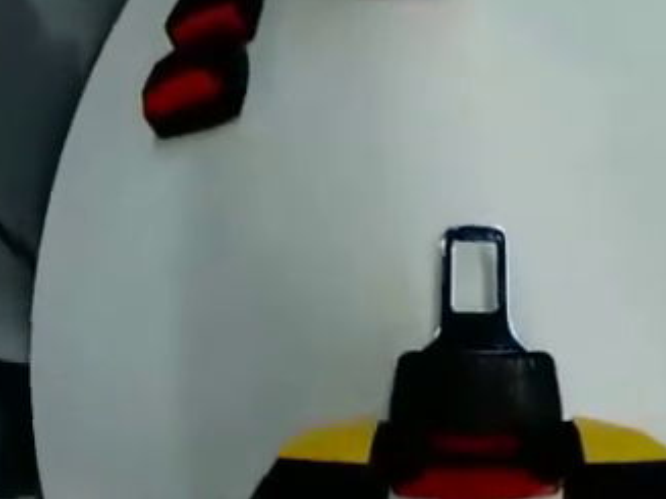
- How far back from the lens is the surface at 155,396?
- ~6.6 inches
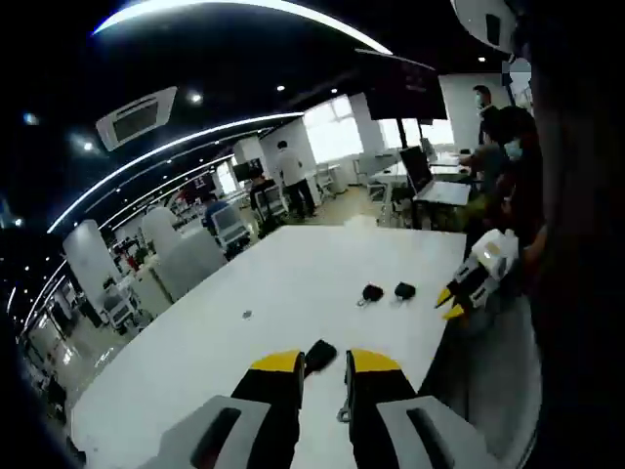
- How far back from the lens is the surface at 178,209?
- ~110.6 inches
